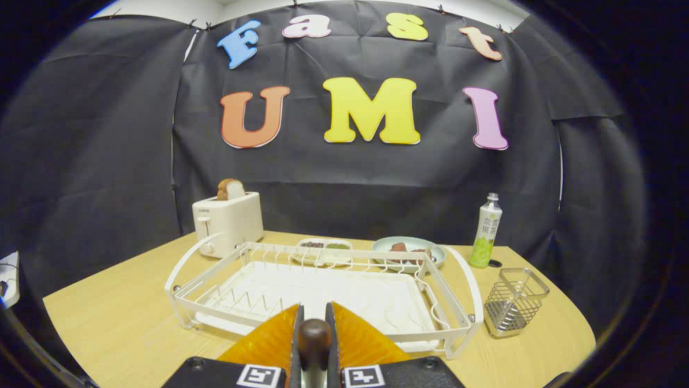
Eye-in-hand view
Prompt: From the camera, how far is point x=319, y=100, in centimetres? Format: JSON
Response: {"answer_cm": 79.9}

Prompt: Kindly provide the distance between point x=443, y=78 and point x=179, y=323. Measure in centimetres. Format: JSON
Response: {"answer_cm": 116.6}

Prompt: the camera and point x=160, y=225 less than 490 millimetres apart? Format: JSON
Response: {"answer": false}

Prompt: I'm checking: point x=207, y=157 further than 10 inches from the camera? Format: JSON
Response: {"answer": true}

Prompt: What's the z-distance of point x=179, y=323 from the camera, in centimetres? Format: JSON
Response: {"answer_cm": 21.3}

